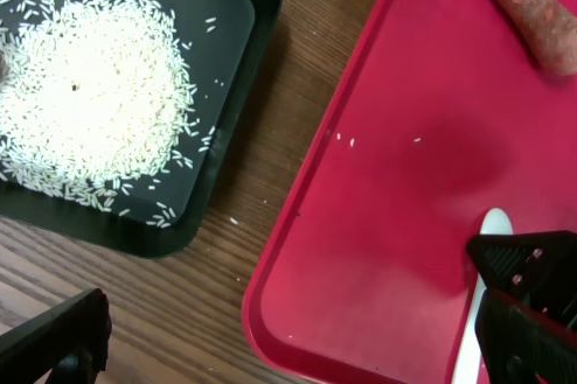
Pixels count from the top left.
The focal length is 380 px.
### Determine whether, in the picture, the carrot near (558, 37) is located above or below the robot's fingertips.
Above

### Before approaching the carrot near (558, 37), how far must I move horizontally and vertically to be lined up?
Right by 7.8 in; up by 1.6 in

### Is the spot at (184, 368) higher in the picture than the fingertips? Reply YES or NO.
NO

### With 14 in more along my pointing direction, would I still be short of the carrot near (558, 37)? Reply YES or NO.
NO

